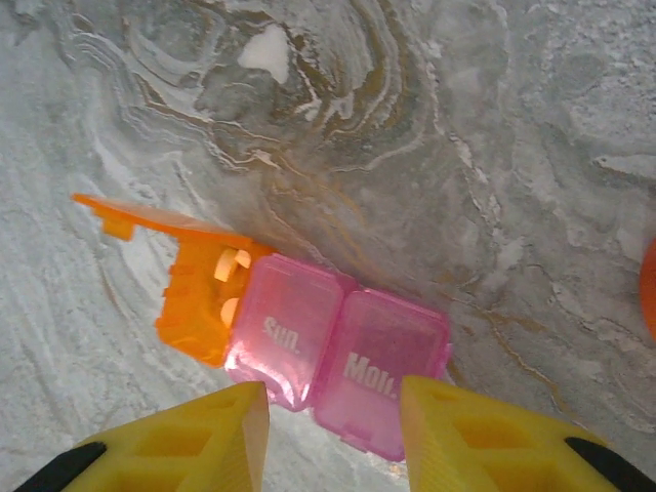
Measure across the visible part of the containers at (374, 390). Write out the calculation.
Actual size: about 4.1 cm
Opposite edges: (354, 447), (407, 301)
Size in the image = sqrt((407 - 354)^2 + (447 - 301)^2) = 155 px
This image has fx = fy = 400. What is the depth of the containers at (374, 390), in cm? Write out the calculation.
Distance from the camera = focal length * actual size / size in the image = 400 * 4.1 / 155 = 10.6 cm
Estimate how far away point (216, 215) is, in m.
0.15
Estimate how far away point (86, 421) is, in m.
0.17
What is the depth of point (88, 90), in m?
0.17
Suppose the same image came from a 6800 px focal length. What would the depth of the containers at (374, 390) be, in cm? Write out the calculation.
Distance from the camera = focal length * actual size / size in the image = 6800 * 4.1 / 155 = 179.9 cm
